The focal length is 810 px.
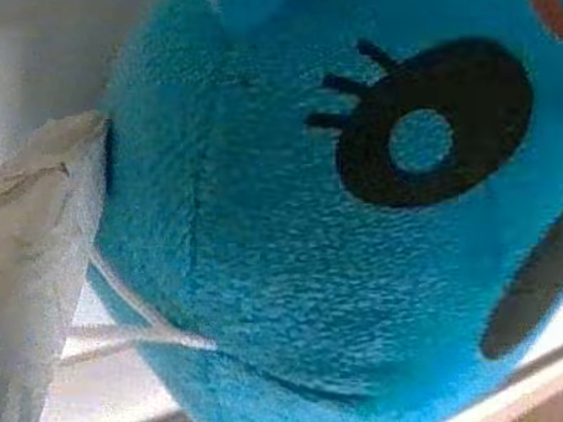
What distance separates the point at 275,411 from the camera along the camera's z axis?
14.3 cm

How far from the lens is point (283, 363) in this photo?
13.6cm

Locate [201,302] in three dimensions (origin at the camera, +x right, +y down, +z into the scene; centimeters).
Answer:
(-1.3, 1.5, 13.6)

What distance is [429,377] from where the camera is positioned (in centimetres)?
13.6

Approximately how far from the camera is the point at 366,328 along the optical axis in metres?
0.132

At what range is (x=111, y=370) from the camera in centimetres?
18.9

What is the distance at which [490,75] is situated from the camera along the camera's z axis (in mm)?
123

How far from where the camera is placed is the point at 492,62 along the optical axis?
12.3cm

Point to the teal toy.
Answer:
[364,175]

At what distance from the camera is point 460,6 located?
0.123 meters
